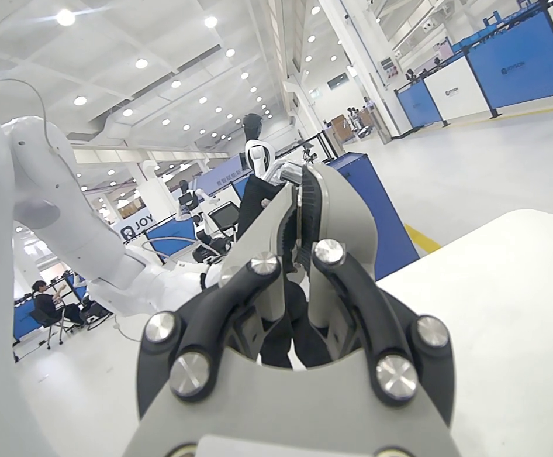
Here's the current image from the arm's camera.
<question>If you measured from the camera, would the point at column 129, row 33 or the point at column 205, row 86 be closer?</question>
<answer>the point at column 129, row 33</answer>
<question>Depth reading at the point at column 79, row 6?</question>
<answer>2.79 m</answer>
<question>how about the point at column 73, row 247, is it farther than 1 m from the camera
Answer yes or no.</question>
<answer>no</answer>
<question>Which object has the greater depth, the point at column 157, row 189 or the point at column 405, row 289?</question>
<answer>the point at column 157, row 189</answer>
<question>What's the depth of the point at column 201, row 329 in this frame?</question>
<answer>0.07 m</answer>
